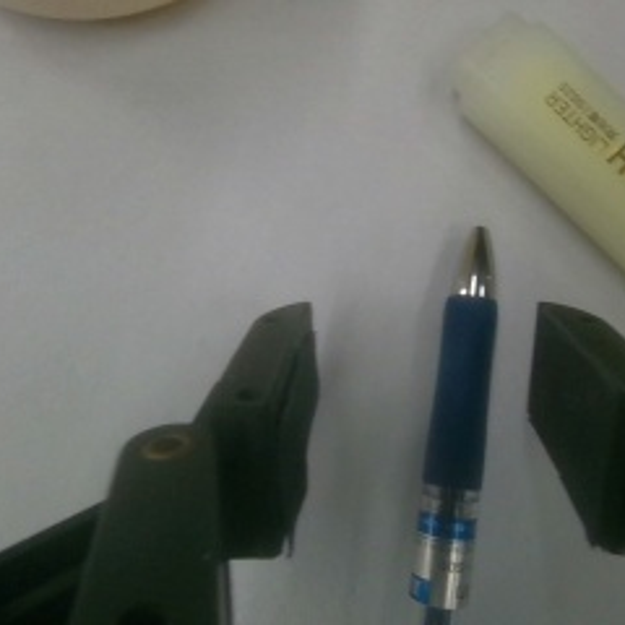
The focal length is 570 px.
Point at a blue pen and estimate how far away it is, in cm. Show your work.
Location: (451, 457)
Opposite edges: (431, 423), (486, 429)
Span in pixels = √((486 − 431)² + (429 − 423)²) = 55 px
Actual span ≈ 1.1 cm
Distance = focal length × actual span / span in pixels = 570 × 1.1 / 55 = 11.4 cm
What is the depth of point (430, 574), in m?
0.11
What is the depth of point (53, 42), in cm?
13.6
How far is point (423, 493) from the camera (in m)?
0.11
